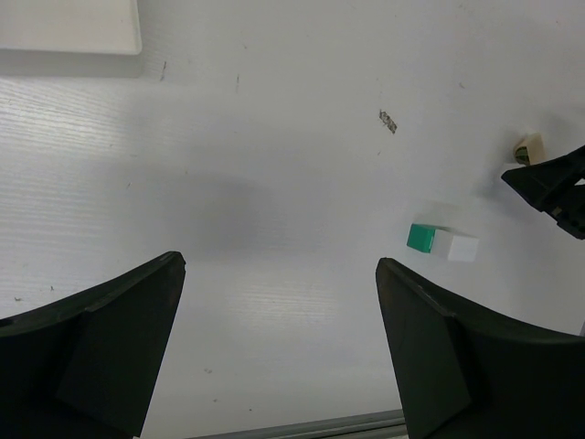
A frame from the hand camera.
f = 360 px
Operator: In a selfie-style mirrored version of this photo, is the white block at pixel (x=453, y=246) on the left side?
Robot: Yes.
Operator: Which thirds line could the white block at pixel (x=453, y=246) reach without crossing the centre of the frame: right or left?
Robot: Right.
